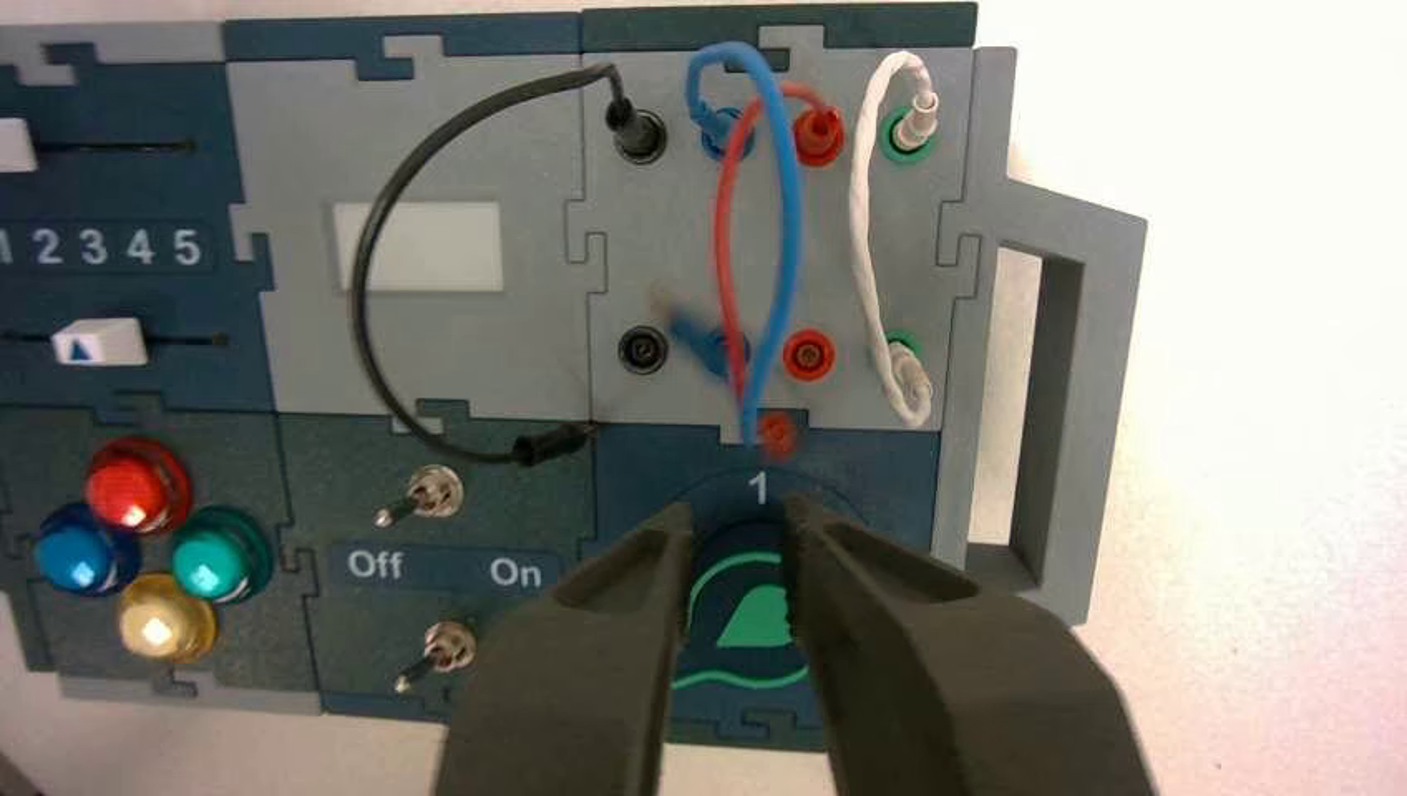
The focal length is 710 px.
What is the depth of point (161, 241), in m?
0.202
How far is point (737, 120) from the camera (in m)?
0.167
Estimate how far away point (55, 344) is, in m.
0.198
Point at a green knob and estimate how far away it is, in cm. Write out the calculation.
Pixel: (221, 556)
Edge pixels: (221, 508), (221, 601)
Size in the image = 601 − 508 = 93 px
Physical size ≈ 2.9 cm
Depth = focal length × physical size / size in the image = 710 × 2.9 / 93 = 22.1 cm
